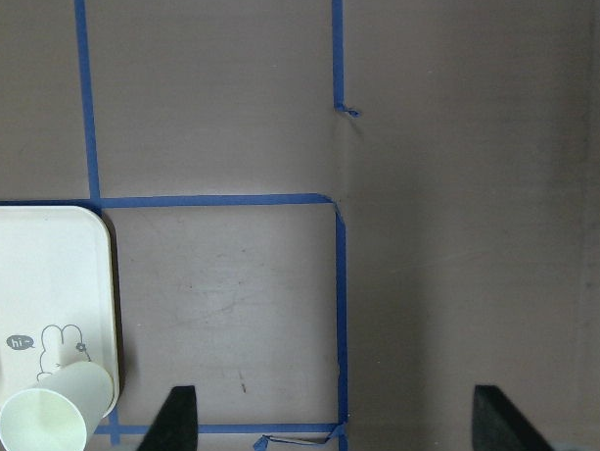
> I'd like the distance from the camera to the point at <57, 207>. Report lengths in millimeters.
~438 mm
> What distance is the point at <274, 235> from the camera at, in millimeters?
~443 mm
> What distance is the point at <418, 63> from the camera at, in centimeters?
~41.8 cm
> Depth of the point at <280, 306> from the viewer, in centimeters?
~45.2 cm
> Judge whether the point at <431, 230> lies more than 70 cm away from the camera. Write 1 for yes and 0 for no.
0
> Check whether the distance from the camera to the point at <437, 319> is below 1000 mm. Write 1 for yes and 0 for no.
1
